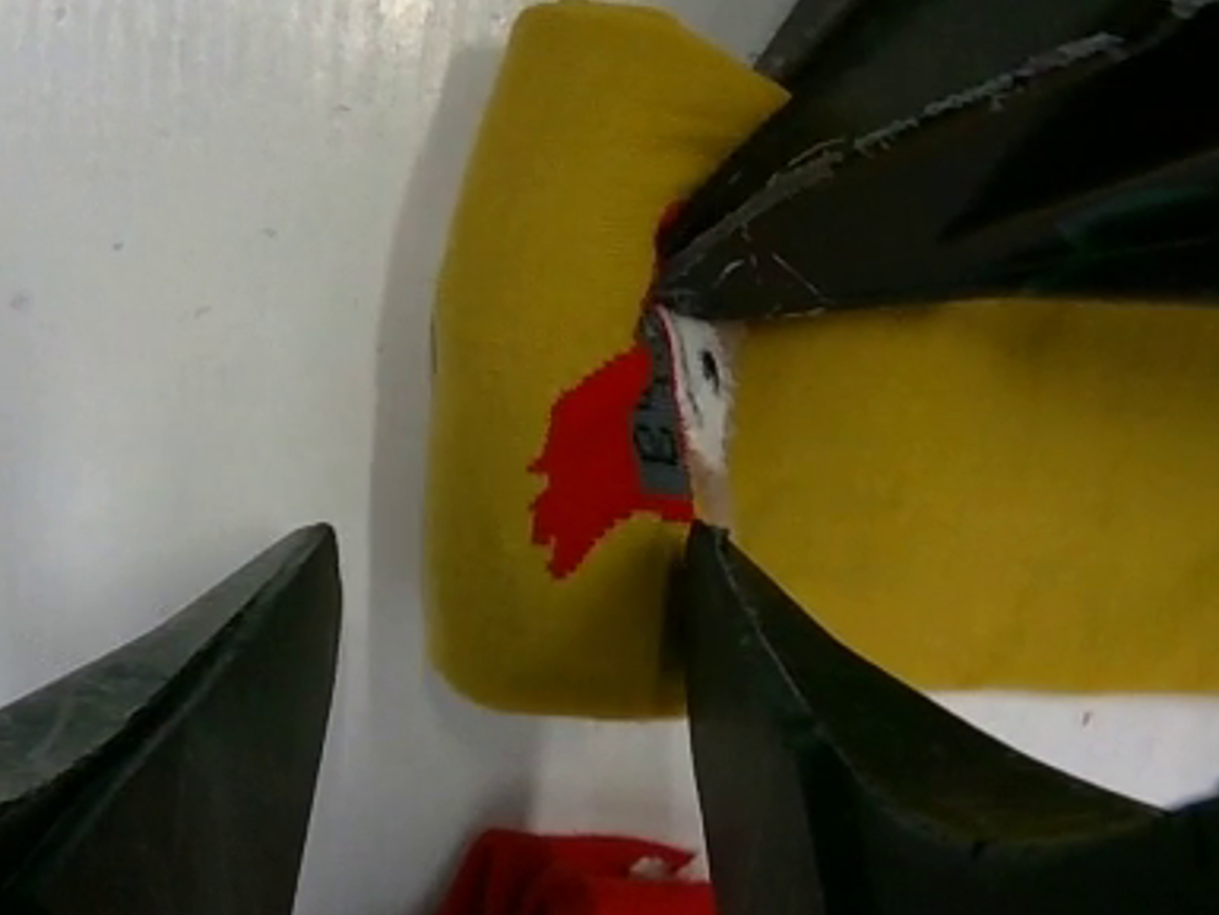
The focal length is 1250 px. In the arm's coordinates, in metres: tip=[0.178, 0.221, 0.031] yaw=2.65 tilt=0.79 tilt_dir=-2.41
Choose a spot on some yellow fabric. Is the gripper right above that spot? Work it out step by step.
Yellow fabric: at (1014, 492)
Where the gripper would land: (506, 559)
Gap right in the picture ≈ 0.090 m
Gap up in the picture ≈ -0.002 m
Picture right, in the arm's axes = (cos(yaw), sin(yaw)) = (cos(2.65), sin(2.65)) = (-0.882, 0.472)
Picture up, in the arm's axes = (-sin(yaw), cos(yaw)) = (-0.472, -0.882)
Move = gap right × picture right + gap up × picture up = 0.090 × (-0.882, 0.472) + (-0.002) × (-0.472, -0.882) = (-0.078, 0.044) m
New position = tip + move = (0.178, 0.221) + (-0.078, 0.044) = (0.100, 0.265) m
Length of the move = √((-0.078)² + 0.044²) = 0.090 m
Lined up (within 0.02 m)? 0.090 ≥ 0.02, so no
